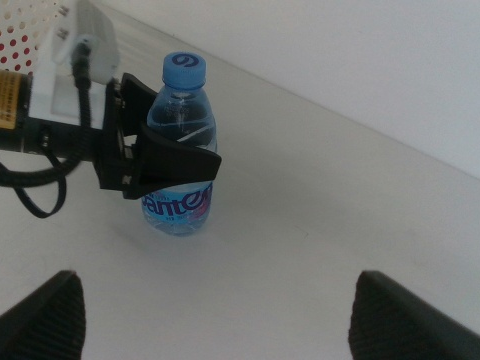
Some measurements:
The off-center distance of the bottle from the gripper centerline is 26mm left.
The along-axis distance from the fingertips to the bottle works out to 248mm.
